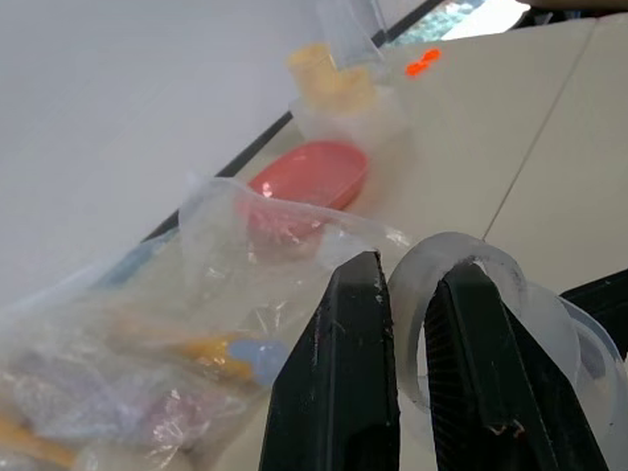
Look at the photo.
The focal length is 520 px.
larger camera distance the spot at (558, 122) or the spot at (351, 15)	The spot at (351, 15).
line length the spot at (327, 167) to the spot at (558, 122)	0.241 m.
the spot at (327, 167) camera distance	0.563 m.
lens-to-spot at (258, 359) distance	0.382 m.
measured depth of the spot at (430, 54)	0.735 m.
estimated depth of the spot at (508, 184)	0.463 m.
